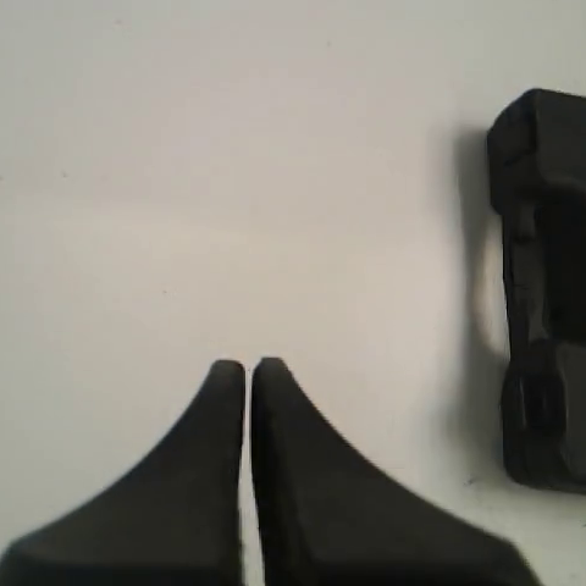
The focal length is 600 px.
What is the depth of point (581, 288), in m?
0.380
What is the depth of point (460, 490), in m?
0.373
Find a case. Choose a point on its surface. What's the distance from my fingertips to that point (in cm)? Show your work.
Where the fingertips would meet: pixel (255, 426), depth ~ 12.0 cm
Case: pixel (567, 293), depth ~ 38.9 cm
Forward = object depth - fingertip depth = 38.9 - 12.0 = 26.9 cm
Right of the fingertips ~ 20.3 cm
Down from the fingertips ~ -1.4 cm
Straight-line distance = sqrt(forward**2 + right**2 + down**2) = sqrt(26.9**2 + 20.3**2 + (-1.4)**2) = 33.7 cm
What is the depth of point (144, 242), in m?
0.404
